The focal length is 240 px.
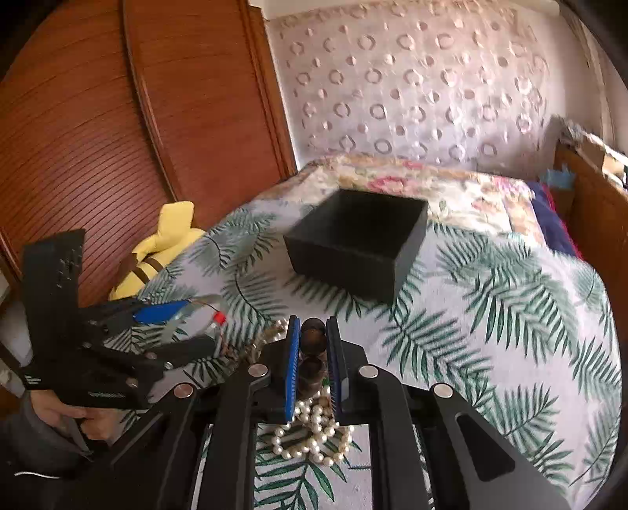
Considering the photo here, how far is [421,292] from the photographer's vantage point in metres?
0.23

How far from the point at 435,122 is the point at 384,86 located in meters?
0.50

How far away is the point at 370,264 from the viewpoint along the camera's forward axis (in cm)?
20.8

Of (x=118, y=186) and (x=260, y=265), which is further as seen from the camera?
(x=118, y=186)

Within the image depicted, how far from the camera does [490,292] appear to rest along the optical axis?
0.21 m

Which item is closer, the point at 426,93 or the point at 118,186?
the point at 118,186

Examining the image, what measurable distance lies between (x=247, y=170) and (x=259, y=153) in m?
0.14

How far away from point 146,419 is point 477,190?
129.2cm

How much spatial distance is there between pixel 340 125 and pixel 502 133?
4.671 ft

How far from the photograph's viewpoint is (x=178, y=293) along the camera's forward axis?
0.31 meters

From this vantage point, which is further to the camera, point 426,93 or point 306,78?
point 306,78

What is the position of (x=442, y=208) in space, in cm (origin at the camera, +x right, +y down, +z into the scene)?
(52.2, -22.6, 85.9)

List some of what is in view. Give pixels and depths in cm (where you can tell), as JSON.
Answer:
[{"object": "wooden wardrobe", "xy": [118, 137]}, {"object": "dark wooden bead bracelet", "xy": [313, 341]}, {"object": "yellow plush toy", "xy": [165, 243], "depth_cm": 59.5}]

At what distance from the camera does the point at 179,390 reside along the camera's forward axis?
66mm

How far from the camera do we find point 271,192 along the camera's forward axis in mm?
1120

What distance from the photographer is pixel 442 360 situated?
17.1cm

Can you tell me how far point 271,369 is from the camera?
81 mm

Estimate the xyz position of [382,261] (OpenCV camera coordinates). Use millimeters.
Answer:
(58, -3, 198)
